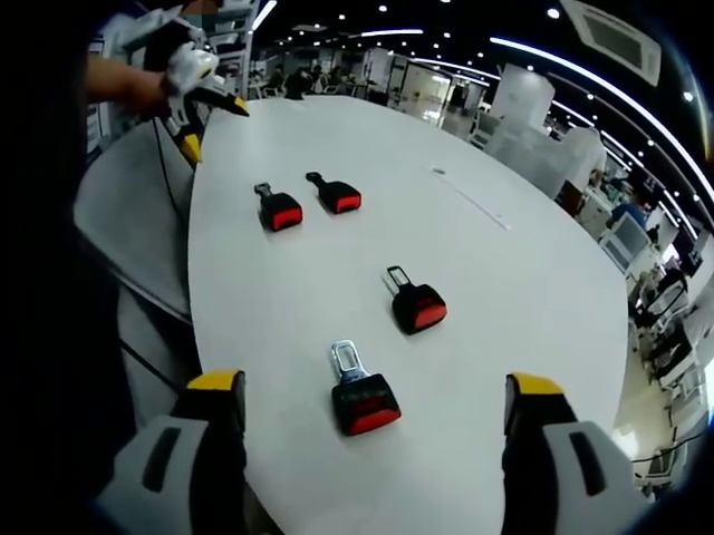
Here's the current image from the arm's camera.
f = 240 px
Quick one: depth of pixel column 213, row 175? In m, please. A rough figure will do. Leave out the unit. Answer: 0.42
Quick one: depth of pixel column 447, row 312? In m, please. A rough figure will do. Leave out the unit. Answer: 0.28
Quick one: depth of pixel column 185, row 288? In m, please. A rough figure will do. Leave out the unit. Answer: 0.25
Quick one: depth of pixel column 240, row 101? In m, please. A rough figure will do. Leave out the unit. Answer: 0.27
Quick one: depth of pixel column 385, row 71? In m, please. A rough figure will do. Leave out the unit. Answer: 4.10
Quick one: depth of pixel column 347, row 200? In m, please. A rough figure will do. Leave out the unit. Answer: 0.36
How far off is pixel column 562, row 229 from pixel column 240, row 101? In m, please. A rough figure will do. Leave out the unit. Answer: 0.93
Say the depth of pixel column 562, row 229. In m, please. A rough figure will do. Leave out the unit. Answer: 0.57
